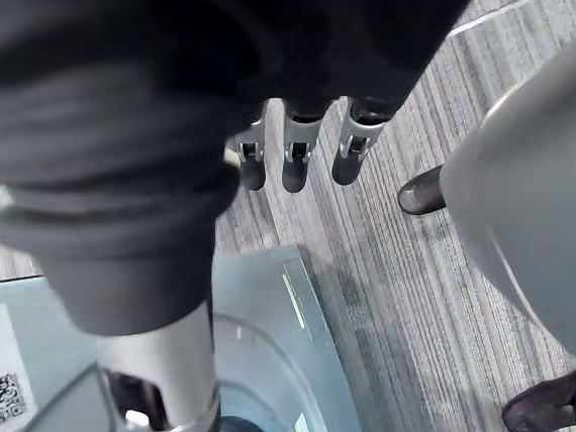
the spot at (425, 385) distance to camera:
56cm
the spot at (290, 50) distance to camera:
7cm
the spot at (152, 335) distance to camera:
6cm
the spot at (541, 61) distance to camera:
51cm
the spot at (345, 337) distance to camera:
61cm
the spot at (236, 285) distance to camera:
38cm
